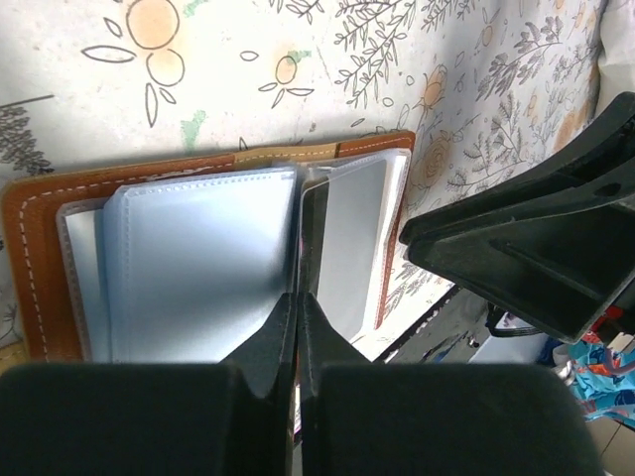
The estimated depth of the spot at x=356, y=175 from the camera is 15.5 centimetres.
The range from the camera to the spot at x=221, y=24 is 10.8 centimetres.
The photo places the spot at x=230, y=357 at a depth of 8.5 centimetres.
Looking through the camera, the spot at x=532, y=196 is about 19.4 centimetres away.
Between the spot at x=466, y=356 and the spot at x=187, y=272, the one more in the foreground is the spot at x=187, y=272.
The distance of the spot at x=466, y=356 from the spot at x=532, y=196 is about 24.0 centimetres.
